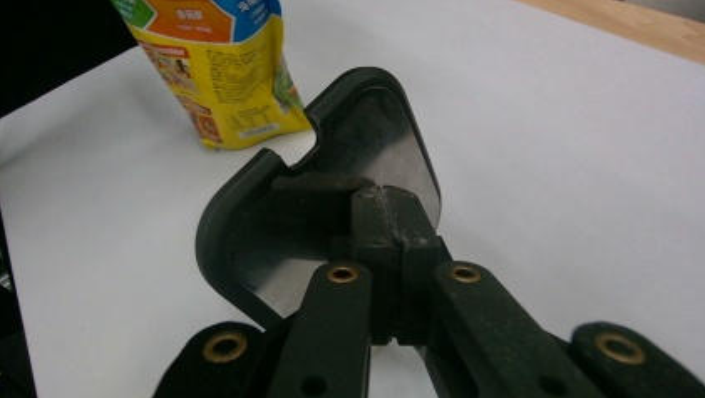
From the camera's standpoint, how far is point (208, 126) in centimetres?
28.9

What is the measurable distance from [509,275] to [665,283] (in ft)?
0.261

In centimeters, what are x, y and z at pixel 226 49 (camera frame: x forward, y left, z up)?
(23.2, 8.0, 9.6)

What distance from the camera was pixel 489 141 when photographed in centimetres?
27.3

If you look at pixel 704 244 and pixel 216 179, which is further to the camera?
pixel 216 179

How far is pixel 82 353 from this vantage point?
240 mm

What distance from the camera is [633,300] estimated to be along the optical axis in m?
0.196

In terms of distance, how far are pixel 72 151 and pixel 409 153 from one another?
14.00 inches

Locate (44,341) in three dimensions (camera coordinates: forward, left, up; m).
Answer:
(0.250, 0.213, -0.099)

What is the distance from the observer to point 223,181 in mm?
300

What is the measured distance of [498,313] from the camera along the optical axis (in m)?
0.062

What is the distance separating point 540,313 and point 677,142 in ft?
0.519

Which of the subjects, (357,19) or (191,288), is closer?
(191,288)

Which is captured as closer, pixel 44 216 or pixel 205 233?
pixel 205 233

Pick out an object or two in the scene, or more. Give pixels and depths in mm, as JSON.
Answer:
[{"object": "lid", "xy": [241, 206], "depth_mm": 102}]

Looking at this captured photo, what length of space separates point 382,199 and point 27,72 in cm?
57.7

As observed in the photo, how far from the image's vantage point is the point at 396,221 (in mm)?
90

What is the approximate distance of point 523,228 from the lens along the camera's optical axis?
230 mm
